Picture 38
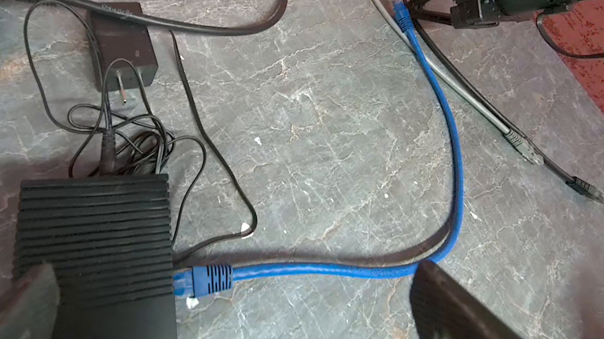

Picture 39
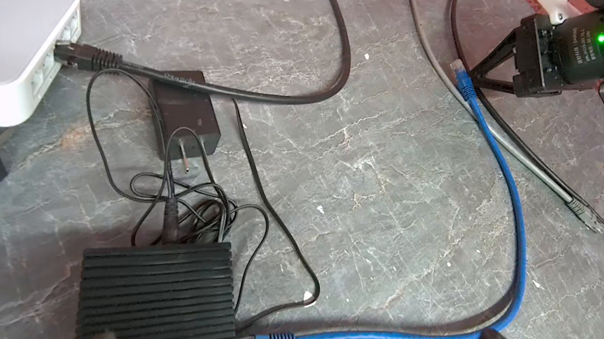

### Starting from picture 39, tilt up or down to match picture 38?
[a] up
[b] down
[b]

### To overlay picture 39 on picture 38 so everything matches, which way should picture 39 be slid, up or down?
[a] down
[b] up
[b]

